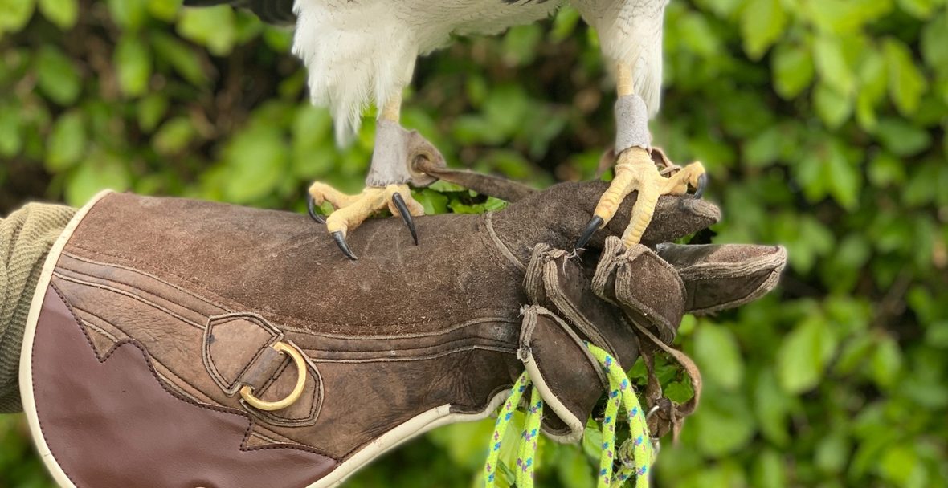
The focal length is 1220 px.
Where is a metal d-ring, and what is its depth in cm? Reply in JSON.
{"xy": [296, 389], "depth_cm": 51.5}
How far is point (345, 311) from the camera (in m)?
0.530
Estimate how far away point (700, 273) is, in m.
0.524
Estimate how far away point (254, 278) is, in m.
0.536
